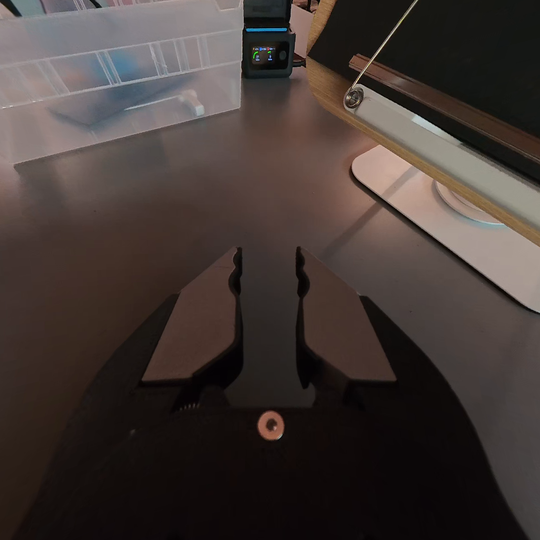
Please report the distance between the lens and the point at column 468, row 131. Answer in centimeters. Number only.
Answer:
12.6
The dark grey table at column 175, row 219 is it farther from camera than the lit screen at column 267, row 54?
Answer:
No
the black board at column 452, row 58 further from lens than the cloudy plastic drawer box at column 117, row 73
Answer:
No
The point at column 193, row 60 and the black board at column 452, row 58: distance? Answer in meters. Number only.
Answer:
0.235
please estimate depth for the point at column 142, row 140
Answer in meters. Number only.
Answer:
0.266
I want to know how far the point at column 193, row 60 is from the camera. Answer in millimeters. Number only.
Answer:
235
